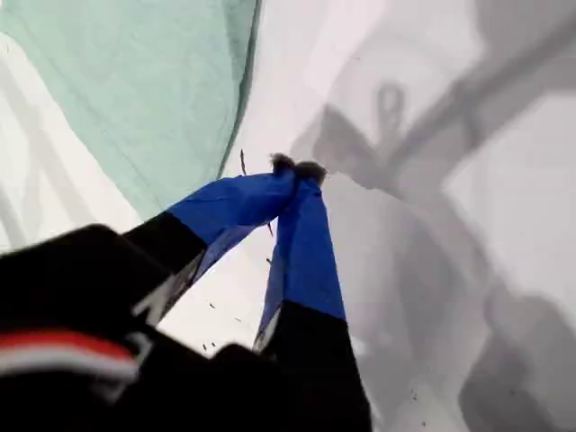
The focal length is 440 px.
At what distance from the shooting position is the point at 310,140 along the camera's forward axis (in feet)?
0.57

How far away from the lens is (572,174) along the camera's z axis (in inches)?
4.74

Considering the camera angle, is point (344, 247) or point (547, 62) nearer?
point (547, 62)

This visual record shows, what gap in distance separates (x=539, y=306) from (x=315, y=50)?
0.372ft

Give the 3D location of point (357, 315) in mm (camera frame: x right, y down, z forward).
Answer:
(29, 40, 177)

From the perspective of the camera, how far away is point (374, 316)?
0.17 meters

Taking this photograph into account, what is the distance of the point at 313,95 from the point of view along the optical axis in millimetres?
168

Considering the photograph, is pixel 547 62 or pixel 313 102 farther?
pixel 313 102

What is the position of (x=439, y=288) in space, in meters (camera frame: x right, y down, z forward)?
(0.053, 0.025, 0.151)

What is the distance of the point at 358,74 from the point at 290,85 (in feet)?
0.10

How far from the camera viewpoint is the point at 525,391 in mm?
145

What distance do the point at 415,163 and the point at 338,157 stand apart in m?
0.03

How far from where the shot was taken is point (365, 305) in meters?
0.17

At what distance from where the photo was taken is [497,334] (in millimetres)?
144

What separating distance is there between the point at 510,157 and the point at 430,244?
0.04 meters

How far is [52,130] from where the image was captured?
34.9 centimetres

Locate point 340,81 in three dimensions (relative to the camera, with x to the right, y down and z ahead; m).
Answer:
(0.020, -0.048, 0.158)

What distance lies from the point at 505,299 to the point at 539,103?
0.06m

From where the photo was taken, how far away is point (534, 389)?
14.3 cm

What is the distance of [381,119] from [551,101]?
50 millimetres
